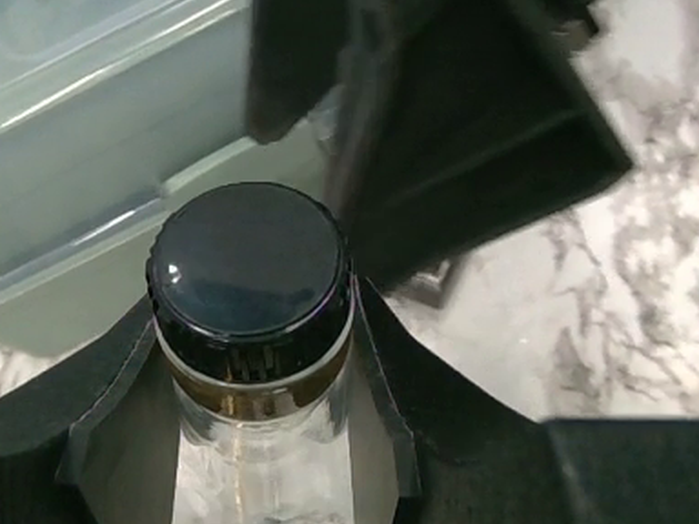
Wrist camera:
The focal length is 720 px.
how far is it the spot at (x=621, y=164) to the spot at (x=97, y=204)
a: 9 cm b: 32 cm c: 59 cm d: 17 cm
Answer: b
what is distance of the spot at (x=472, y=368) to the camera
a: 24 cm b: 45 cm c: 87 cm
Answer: b
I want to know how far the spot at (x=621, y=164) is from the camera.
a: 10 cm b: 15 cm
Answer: b
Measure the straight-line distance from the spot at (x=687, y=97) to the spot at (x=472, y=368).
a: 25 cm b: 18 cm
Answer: a
